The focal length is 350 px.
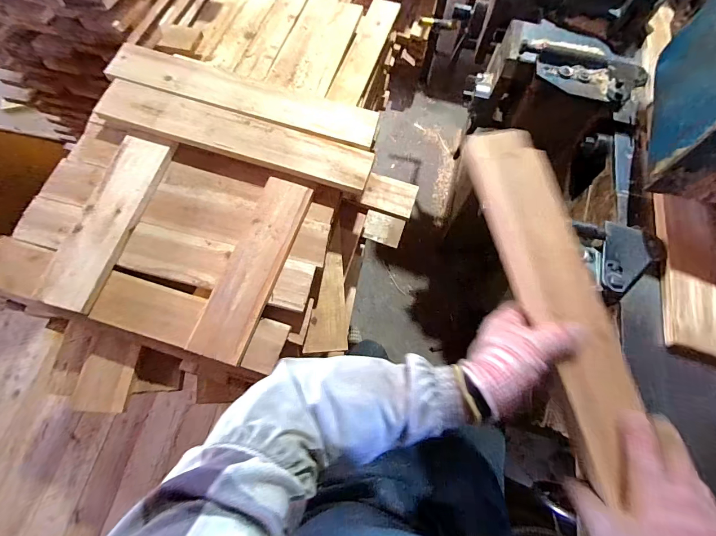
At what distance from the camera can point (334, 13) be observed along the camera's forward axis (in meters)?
1.02

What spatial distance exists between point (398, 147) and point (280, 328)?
1.45 m

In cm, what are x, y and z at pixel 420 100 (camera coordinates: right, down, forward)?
(34.0, -91.5, 190.0)

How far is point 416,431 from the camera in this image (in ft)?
1.16

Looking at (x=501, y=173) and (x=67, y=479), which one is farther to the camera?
(x=67, y=479)

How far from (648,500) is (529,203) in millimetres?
318

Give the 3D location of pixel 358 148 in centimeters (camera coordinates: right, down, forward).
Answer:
(0.1, -21.7, 63.1)

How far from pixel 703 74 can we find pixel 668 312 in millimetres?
354

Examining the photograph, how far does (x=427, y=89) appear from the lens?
2071 mm

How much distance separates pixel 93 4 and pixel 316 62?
479 millimetres

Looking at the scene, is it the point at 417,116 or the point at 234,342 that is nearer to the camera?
the point at 234,342

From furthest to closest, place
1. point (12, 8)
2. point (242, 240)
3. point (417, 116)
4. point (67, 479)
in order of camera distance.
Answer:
point (417, 116) > point (67, 479) > point (12, 8) > point (242, 240)

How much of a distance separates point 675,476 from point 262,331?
1.700 ft

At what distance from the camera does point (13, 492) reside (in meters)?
0.89

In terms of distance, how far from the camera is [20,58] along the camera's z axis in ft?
2.90

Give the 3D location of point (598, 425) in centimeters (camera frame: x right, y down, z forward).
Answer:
(25.5, 16.7, 36.9)

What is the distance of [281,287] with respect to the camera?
0.58 meters

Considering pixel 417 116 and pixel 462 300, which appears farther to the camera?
pixel 417 116

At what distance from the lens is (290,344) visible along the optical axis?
0.62 metres

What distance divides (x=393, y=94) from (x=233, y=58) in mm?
1209

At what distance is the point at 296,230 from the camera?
1.985ft

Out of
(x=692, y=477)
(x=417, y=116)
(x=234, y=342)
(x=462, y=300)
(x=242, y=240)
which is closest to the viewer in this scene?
(x=692, y=477)

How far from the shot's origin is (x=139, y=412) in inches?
36.62
